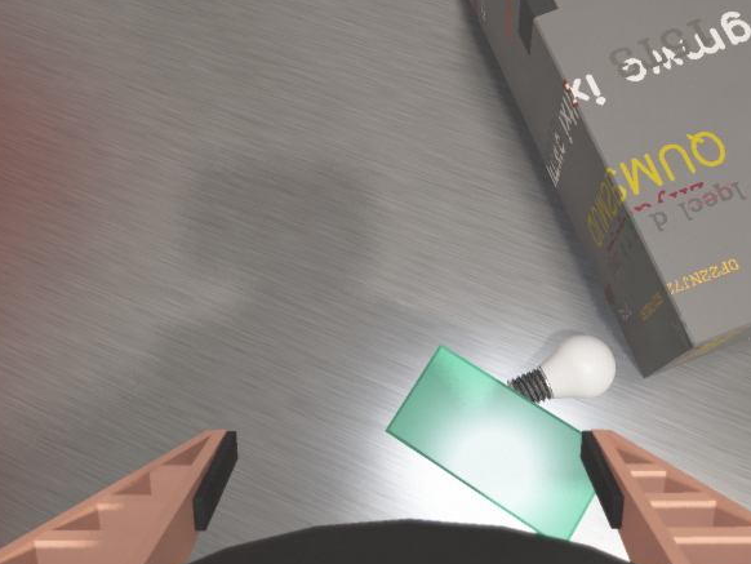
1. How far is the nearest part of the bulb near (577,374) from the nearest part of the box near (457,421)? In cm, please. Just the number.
0.8
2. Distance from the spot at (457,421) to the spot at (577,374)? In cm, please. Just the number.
11.7
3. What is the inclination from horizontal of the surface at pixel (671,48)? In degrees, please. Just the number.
0
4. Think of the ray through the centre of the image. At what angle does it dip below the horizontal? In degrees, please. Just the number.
73
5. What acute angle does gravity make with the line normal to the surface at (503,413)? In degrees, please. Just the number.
0
